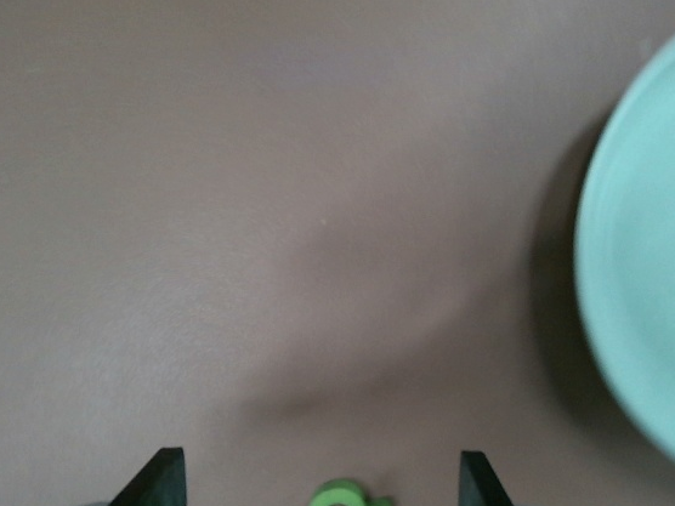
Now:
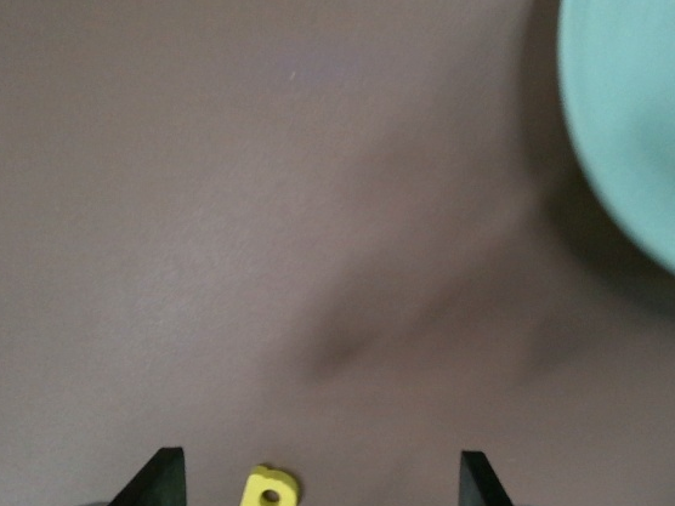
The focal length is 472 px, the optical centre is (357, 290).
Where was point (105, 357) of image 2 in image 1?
[78, 477]
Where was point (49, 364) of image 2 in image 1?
[9, 480]
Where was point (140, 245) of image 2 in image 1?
[143, 363]
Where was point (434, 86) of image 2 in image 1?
[458, 249]
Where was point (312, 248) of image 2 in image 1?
[323, 385]
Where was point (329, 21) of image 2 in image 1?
[368, 178]
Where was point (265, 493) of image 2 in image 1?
out of view
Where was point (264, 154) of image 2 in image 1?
[288, 289]
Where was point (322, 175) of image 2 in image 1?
[343, 316]
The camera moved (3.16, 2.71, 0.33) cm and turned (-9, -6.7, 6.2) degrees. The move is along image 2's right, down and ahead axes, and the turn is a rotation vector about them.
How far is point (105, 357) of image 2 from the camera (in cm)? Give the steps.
Same point in image 1: (78, 477)
Lens distortion: small
Without the rotation = (78, 477) rotated by (9, 6.7, -6.2) degrees = (175, 411)
Parallax in x = 175 - 105 = 70 px
Pixels from centre = 175 - 357 = -182 px
Depth = (focal length × move right - pixels from centre × move ahead) / parallax = (472 × 3.16 - (-182) × 0.33) / 70 = (1491.52 - (-60.06)) / 70 = 1551.58 / 70 = 22.2 cm
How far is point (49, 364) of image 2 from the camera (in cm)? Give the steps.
Same point in image 1: (9, 480)
Lens distortion: small
Without the rotation = (9, 480) rotated by (9, 6.7, -6.2) degrees = (118, 417)
Parallax in x = 118 - 49 = 69 px
Pixels from centre = 118 - 357 = -239 px
Depth = (focal length × move right - pixels from centre × move ahead) / parallax = (472 × 3.16 - (-239) × 0.33) / 69 = (1491.52 - (-78.87)) / 69 = 1570.39 / 69 = 22.8 cm
